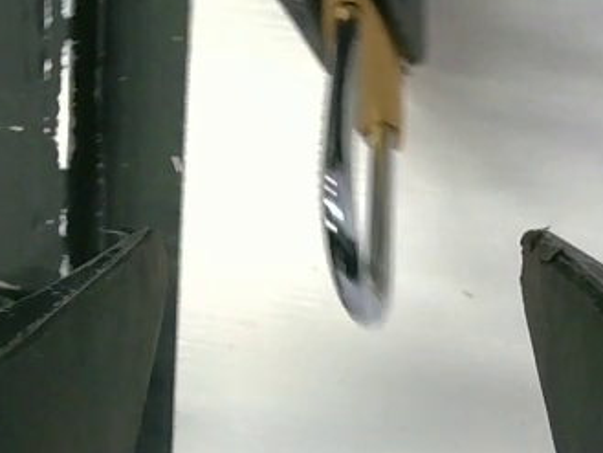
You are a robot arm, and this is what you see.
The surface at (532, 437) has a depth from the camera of 9.8 in.
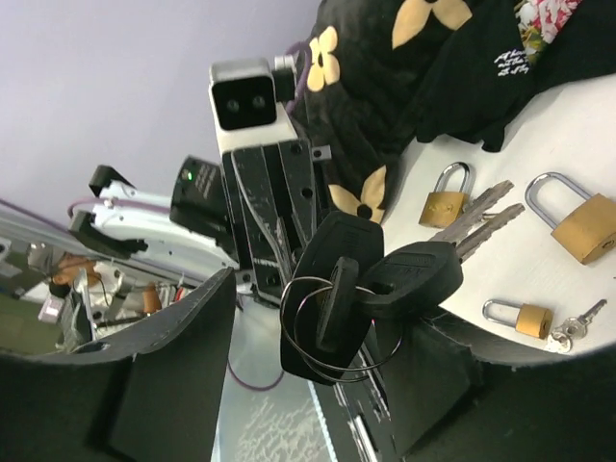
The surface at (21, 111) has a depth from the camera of 29.0 in.
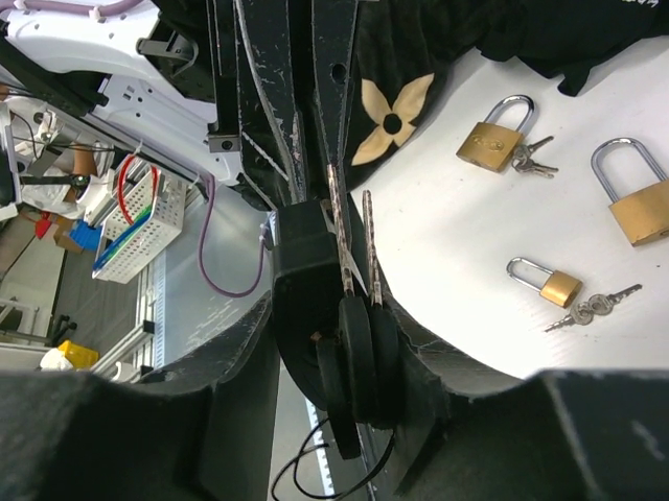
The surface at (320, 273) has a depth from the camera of 4.6 in.
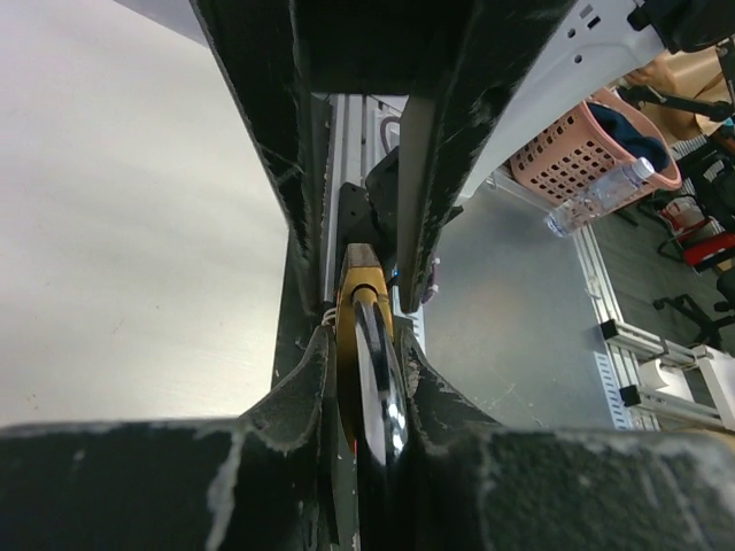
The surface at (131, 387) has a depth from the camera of 13.1 in.
